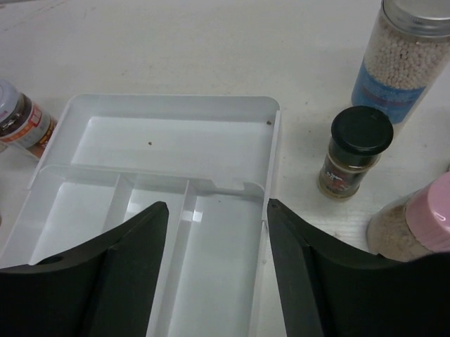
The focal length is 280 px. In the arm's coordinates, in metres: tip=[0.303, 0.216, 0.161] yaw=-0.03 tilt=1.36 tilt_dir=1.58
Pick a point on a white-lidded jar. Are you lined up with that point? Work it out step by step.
White-lidded jar: pixel (406, 55)
Spot straight below the gripper: (251, 254)
Error right in the picture ≈ 0.132 m
Error up in the picture ≈ 0.107 m
Picture right, in the arm's axes = (cos(yaw), sin(yaw)) = (cos(-0.03), sin(-0.03)) = (1.000, -0.030)
Picture up, in the arm's axes = (-sin(yaw), cos(yaw)) = (0.030, 1.000)
Move = error right * picture right + error up * picture up = 0.132 * (1.000, -0.030) + 0.107 * (0.030, 1.000) = (0.135, 0.103) m
New position = tip + move = (0.303, 0.216) + (0.135, 0.103) = (0.438, 0.319) m
Length of the move = sqrt(0.135^2 + 0.103^2) = 0.170 m
Lined up (within 0.02 m)? 0.170 >= 0.02, so no
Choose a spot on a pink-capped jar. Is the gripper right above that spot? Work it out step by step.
Pink-capped jar: pixel (410, 229)
Spot straight below the gripper: (251, 254)
Error right in the picture ≈ 0.118 m
Error up in the picture ≈ -0.002 m
Picture right, in the arm's axes = (cos(yaw), sin(yaw)) = (cos(-0.03), sin(-0.03)) = (1.000, -0.030)
Picture up, in the arm's axes = (-sin(yaw), cos(yaw)) = (0.030, 1.000)
Move = error right * picture right + error up * picture up = 0.118 * (1.000, -0.030) + (-0.002) * (0.030, 1.000) = (0.118, -0.006) m
New position = tip + move = (0.303, 0.216) + (0.118, -0.006) = (0.421, 0.210) m
Length of the move = sqrt(0.118^2 + (-0.006)^2) = 0.118 m
Lined up (within 0.02 m)? 0.118 >= 0.02, so no
